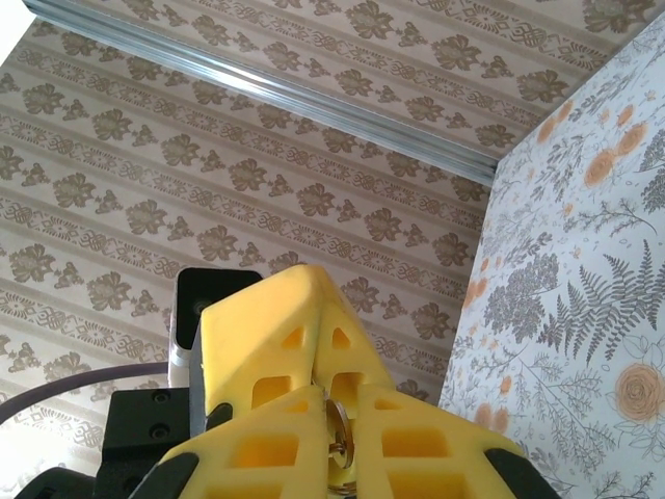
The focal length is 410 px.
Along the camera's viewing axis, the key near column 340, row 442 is 94mm out.
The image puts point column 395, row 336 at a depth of 718mm.
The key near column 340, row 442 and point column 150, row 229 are 706mm apart.
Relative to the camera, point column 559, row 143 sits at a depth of 521mm.
